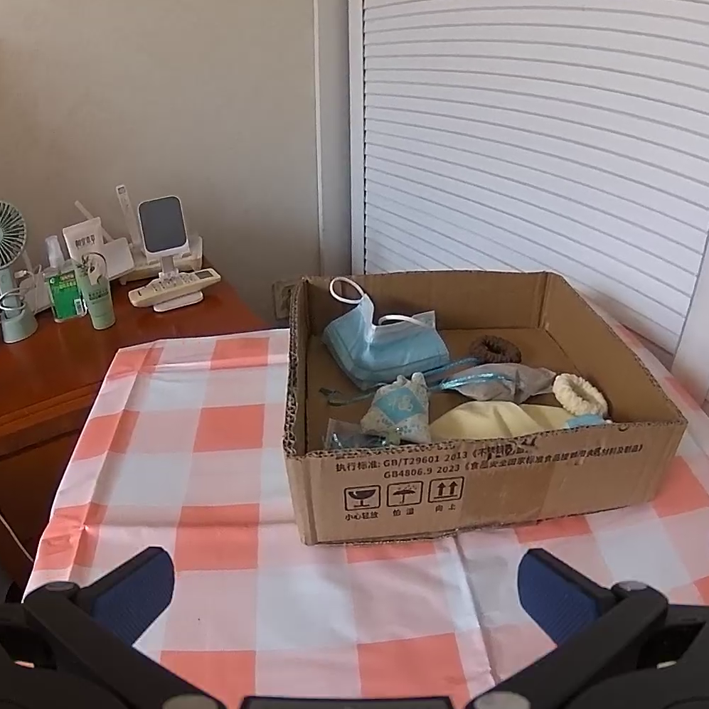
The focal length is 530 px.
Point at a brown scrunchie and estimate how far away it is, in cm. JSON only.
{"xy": [498, 348], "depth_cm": 45.9}
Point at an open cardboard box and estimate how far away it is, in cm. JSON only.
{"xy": [481, 480], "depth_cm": 29.7}
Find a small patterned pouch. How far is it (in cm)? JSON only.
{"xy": [400, 409], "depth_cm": 35.5}
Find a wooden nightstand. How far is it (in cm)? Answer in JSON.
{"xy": [68, 370], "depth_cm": 60.4}
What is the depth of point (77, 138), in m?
0.727
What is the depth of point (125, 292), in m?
0.774
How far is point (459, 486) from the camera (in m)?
0.299
